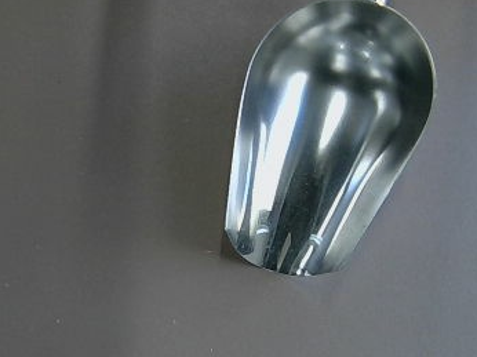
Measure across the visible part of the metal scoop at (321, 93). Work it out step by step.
Physical size ≈ 9.4 cm
Opposite edges: (248, 69), (422, 127)
Apparent size = √((422 − 248)² + (127 − 69)²) = 183 px
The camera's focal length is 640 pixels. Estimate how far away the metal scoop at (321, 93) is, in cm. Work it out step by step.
Distance from the camera = focal length × physical size / apparent size = 640 × 9.4 / 183 = 32.9 cm
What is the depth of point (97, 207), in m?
0.368
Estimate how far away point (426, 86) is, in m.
0.322
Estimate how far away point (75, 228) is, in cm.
36.8
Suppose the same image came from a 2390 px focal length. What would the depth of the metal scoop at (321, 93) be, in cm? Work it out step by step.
Distance from the camera = focal length × physical size / apparent size = 2390 × 9.4 / 183 = 122.8 cm
